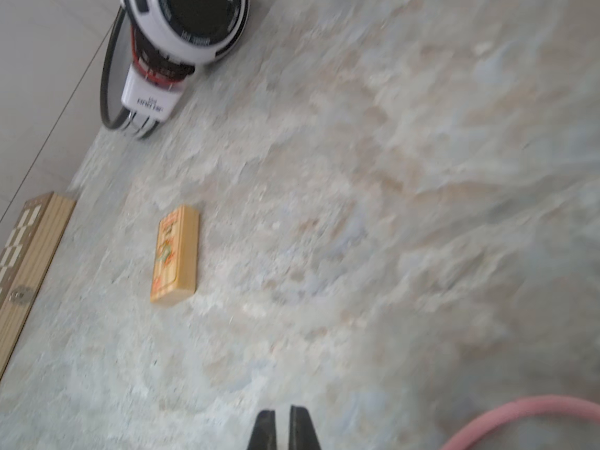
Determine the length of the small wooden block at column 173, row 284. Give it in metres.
0.06 m

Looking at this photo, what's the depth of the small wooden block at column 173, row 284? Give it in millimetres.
213 mm

